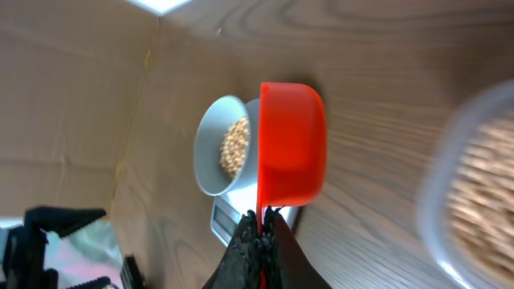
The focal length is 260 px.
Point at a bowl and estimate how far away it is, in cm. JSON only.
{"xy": [227, 109], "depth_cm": 33.5}
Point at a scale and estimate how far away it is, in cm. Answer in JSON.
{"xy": [234, 201], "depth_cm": 37.1}
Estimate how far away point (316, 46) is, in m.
0.33
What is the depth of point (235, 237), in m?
0.08
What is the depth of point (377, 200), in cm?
24.1
